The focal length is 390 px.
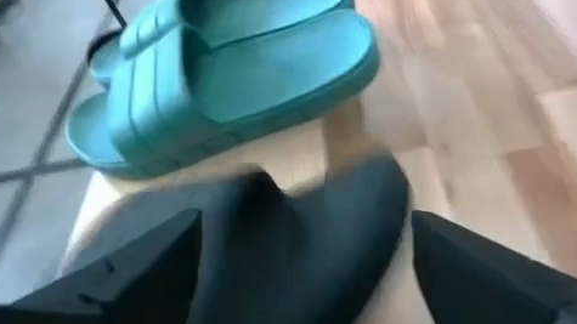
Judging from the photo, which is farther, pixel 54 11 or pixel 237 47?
pixel 54 11

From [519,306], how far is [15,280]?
6.319 feet

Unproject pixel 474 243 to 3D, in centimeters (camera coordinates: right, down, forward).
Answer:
(4.0, 1.7, 8.5)

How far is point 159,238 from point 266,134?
0.706 ft

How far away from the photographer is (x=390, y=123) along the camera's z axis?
1.087 ft

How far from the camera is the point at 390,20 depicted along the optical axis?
41.4cm

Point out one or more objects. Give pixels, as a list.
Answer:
- black slide (306, 248)

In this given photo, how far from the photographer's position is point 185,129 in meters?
0.275

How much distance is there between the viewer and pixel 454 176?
29.0 centimetres

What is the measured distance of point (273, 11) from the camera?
0.340 meters

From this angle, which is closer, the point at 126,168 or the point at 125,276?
the point at 125,276

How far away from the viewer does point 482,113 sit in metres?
0.313

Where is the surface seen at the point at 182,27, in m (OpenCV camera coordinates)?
(-0.083, -0.105, 0.305)

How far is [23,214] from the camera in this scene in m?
1.770

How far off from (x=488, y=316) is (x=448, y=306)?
1.4 centimetres

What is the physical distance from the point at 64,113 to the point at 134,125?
222.7 centimetres

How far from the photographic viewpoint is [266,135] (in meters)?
0.297

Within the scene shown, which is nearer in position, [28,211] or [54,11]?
[28,211]
